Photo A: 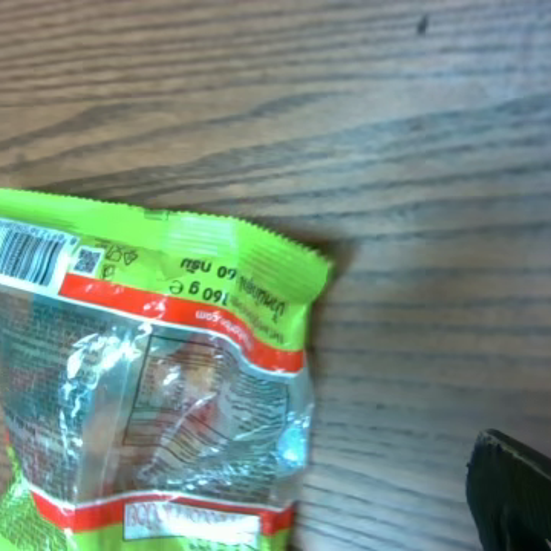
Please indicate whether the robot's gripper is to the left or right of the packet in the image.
Right.
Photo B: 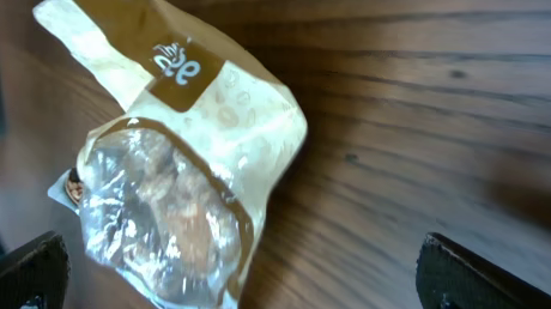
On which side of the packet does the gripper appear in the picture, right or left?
Right.
